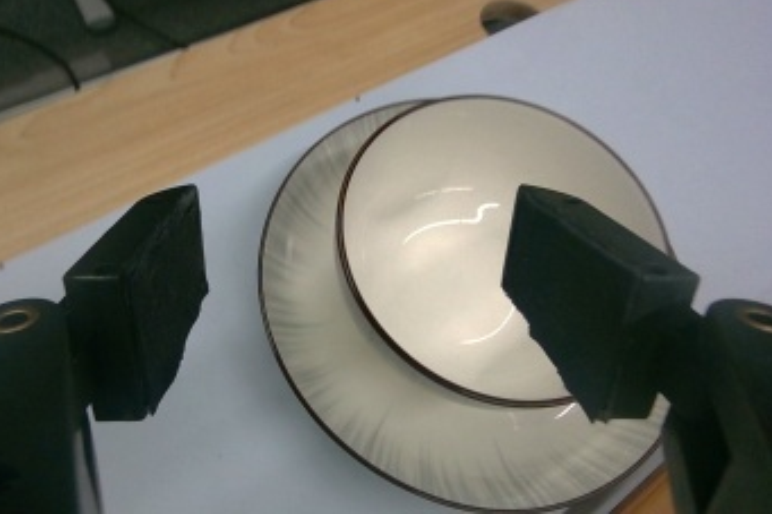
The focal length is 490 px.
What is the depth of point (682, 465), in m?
0.07
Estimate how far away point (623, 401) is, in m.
0.08
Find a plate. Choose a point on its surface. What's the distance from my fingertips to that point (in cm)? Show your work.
Where the fingertips would meet: at (345, 221), depth ≈ 10.8 cm
Plate: at (438, 170), depth ≈ 24.5 cm
Ahead = object depth − fingertip depth = 24.5 − 10.8 = 13.7 cm
Right of the fingertips ≈ 5.2 cm
Down from the fingertips ≈ -3.1 cm
Straight-line distance = √(ahead² + right² + down²) = √(13.7² + 5.2² + (-3.1)²) = 15.0 cm
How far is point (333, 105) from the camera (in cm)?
30.0
